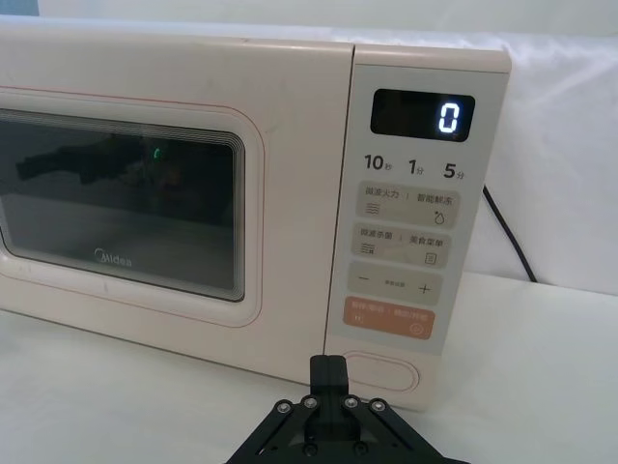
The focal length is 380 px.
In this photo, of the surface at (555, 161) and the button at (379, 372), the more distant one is the surface at (555, 161).
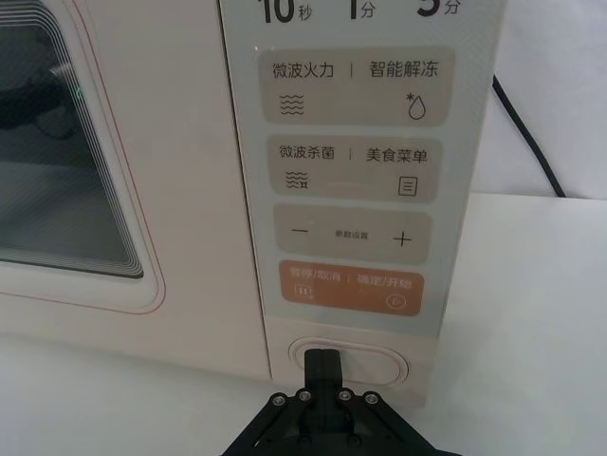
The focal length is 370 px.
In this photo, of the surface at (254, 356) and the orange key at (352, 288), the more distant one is the surface at (254, 356).
